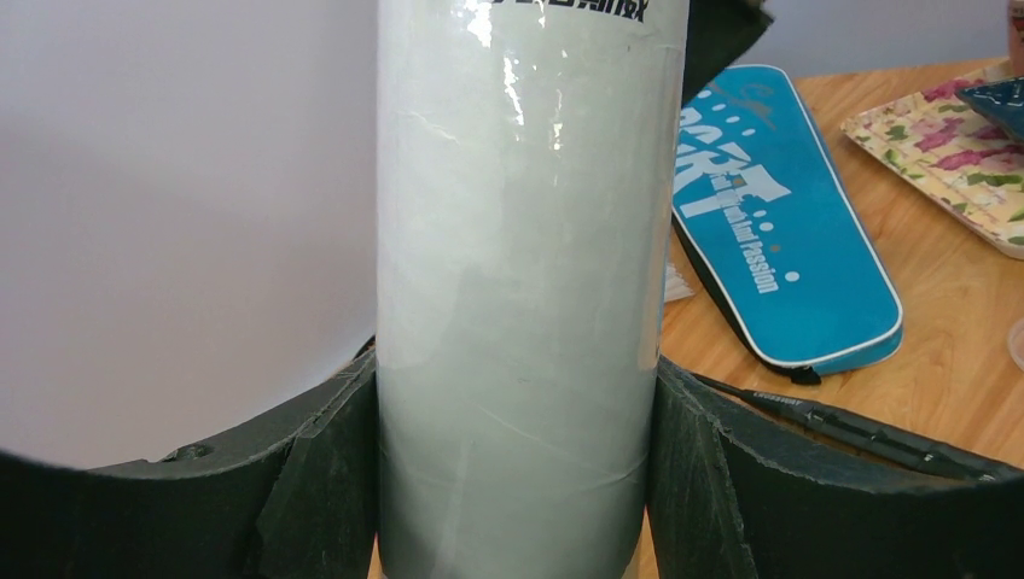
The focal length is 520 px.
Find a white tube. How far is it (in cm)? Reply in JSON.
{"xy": [528, 97], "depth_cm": 8.4}
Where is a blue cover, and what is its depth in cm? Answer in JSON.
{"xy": [769, 223], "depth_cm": 49.2}
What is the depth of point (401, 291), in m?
0.097
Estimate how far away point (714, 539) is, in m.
0.091
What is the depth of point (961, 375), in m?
0.328
